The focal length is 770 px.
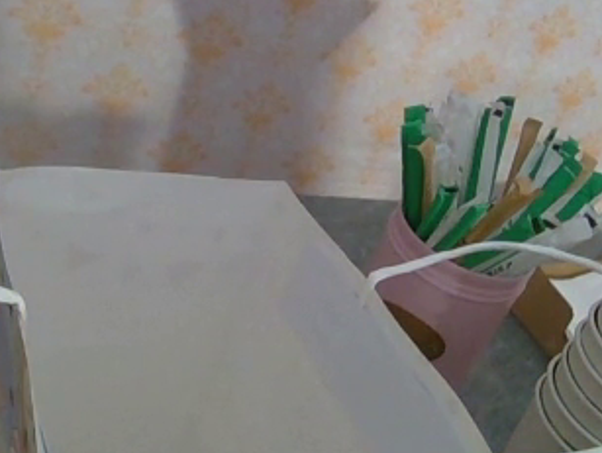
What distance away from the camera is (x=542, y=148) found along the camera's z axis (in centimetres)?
57.2

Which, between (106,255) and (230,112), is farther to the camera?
(230,112)

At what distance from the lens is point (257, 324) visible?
0.336 m

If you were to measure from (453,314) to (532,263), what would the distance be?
62mm

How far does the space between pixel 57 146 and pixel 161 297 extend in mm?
405

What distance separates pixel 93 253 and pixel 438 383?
135mm

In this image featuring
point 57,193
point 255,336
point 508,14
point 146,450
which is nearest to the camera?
point 57,193

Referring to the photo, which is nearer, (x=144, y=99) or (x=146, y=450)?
(x=146, y=450)

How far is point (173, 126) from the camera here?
2.332 feet

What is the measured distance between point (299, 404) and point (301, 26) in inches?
17.76

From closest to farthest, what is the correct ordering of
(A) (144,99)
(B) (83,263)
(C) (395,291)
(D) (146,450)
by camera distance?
(B) (83,263) < (D) (146,450) < (C) (395,291) < (A) (144,99)

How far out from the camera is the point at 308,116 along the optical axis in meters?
0.759

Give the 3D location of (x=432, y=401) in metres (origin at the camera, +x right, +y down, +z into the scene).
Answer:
(0.041, 0.054, 0.252)

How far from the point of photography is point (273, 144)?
0.765 meters

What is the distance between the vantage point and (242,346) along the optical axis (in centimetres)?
34.7

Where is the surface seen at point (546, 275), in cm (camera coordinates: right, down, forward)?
(22.8, 4.4, 75.4)

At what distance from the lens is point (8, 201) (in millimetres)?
259

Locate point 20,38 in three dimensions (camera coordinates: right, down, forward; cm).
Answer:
(-23.0, -15.4, 60.5)

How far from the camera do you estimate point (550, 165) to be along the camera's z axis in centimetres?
56.4

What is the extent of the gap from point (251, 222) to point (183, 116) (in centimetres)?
41.7

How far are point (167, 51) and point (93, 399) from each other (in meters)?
0.390

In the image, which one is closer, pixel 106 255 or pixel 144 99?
pixel 106 255

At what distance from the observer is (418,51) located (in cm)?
75.5
